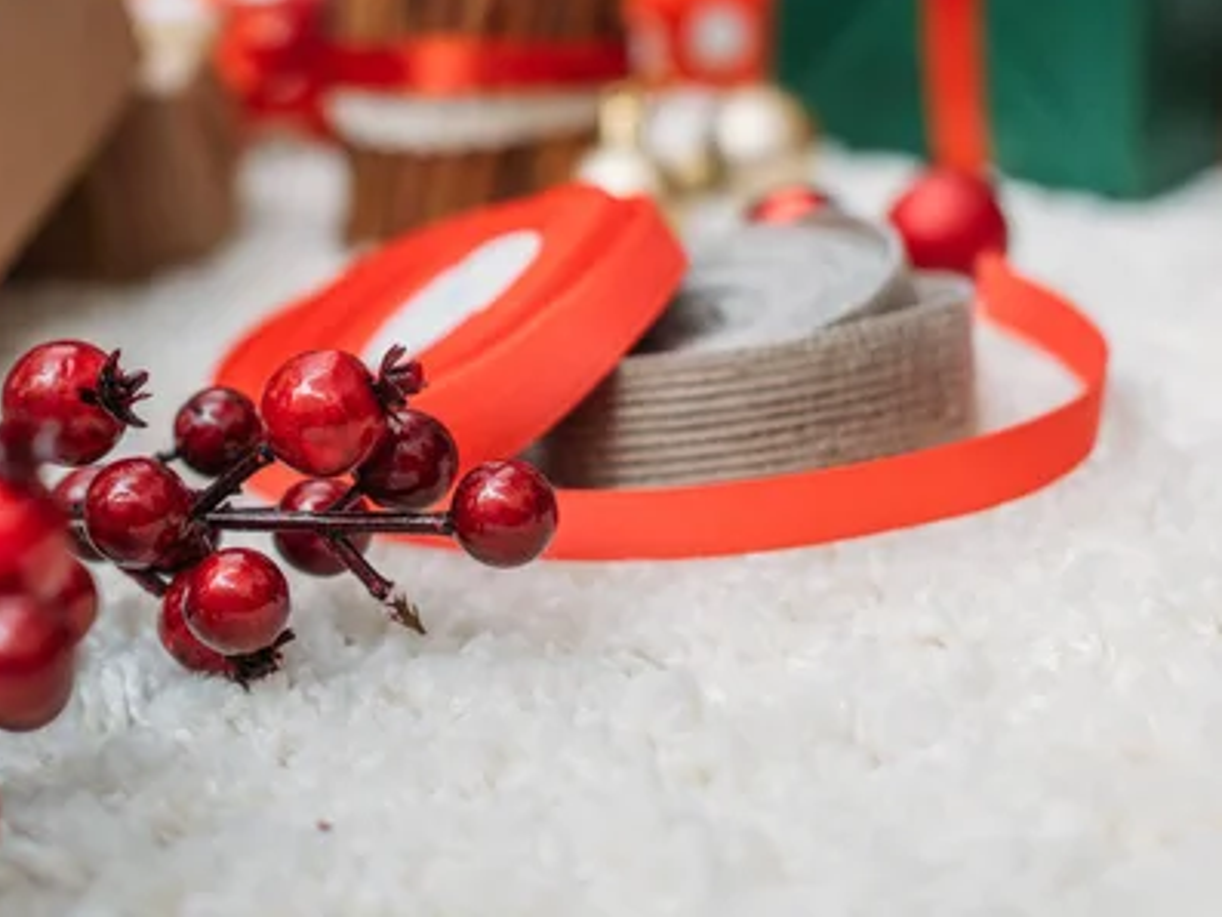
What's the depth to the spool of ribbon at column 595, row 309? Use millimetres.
589 millimetres
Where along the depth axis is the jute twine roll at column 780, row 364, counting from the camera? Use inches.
23 inches
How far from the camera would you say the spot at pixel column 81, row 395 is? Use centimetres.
53 centimetres
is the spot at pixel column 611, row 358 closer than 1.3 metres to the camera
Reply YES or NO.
YES
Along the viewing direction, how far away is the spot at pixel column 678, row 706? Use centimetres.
54 centimetres
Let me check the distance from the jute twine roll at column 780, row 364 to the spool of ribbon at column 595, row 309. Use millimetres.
37 millimetres
